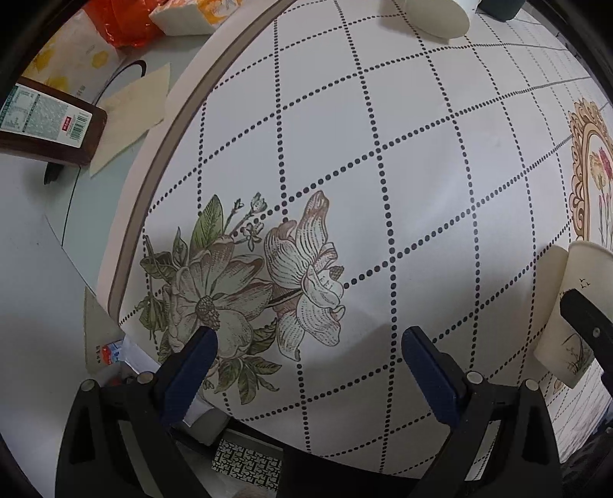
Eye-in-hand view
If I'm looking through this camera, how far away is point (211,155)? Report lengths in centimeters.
About 16.2 cm
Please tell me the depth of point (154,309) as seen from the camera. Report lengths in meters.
About 0.193 m
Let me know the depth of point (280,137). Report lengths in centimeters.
About 15.0 cm
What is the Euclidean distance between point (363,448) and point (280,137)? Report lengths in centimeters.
About 26.2 cm
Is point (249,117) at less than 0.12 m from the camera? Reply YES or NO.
NO
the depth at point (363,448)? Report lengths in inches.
About 6.1 in
